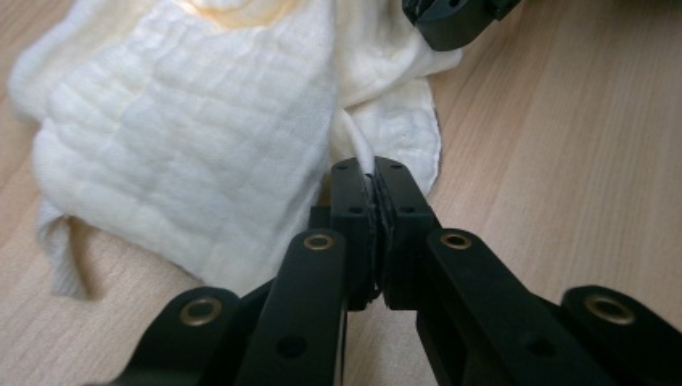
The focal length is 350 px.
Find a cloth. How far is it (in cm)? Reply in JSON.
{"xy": [200, 100], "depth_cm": 9.0}
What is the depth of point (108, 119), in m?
0.092
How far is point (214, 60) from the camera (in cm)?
9.2
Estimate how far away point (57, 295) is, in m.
0.096
